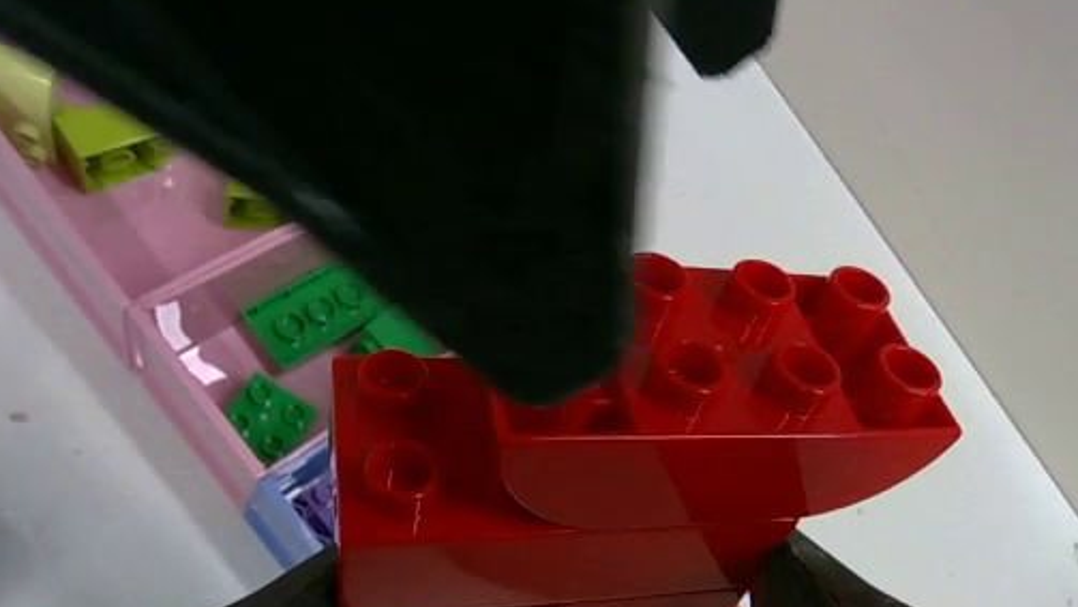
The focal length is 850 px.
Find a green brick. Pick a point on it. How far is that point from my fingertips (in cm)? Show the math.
Where the fingertips would meet: at (574, 538), depth ≈ 14.9 cm
Green brick: at (311, 314), depth ≈ 37.6 cm
Ahead = object depth - fingertip depth = 37.6 - 14.9 = 22.7 cm
Right of the fingertips ≈ -12.5 cm
Down from the fingertips ≈ -7.0 cm
Straight-line distance = √(ahead² + right² + down²) = √(22.7² + (-12.5)² + (-7.0)²) = 26.8 cm
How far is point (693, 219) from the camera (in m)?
0.514
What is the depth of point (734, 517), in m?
0.120
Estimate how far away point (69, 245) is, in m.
0.289
